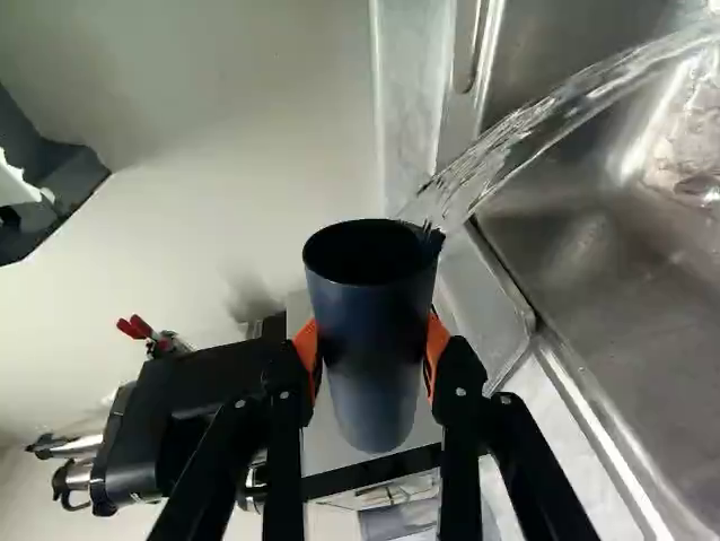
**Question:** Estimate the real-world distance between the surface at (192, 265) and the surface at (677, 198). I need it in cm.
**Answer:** 78.2

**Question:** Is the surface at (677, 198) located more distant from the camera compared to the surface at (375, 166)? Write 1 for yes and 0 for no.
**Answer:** 0

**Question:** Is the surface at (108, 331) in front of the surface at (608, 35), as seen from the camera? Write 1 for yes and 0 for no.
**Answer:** 0

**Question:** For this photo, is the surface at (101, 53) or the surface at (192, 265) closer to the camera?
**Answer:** surface at (101, 53)

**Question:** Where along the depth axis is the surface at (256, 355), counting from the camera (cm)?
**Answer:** 53.4

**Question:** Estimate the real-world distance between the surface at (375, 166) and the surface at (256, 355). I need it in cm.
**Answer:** 42.6

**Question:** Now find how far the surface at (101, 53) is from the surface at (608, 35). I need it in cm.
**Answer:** 57.8

